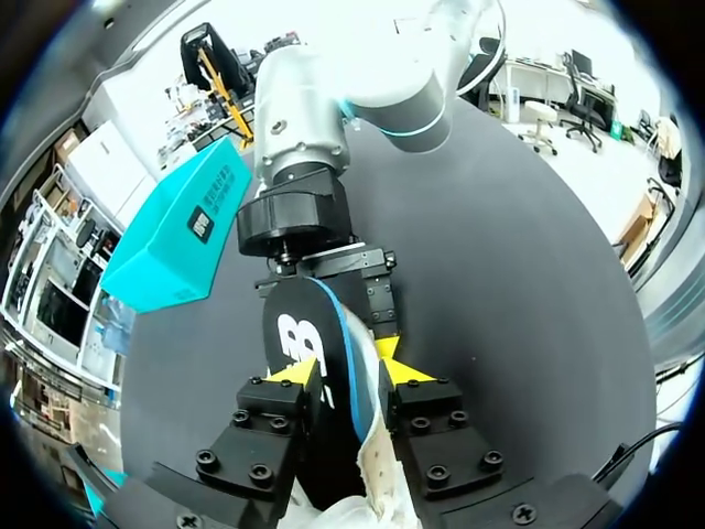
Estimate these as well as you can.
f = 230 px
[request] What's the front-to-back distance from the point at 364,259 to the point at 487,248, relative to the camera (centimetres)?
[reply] Seen from the camera, the point at 487,248 lies further off than the point at 364,259 by about 7.2 centimetres.
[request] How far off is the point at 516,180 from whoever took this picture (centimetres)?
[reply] From the viewpoint of this photo, the point at 516,180 is 30.1 centimetres away.
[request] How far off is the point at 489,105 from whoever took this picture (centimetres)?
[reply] Looking through the camera, the point at 489,105 is about 209.3 centimetres away.
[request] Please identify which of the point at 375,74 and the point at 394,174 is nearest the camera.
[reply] Depth-wise, of the point at 375,74 and the point at 394,174, the nearer is the point at 375,74.
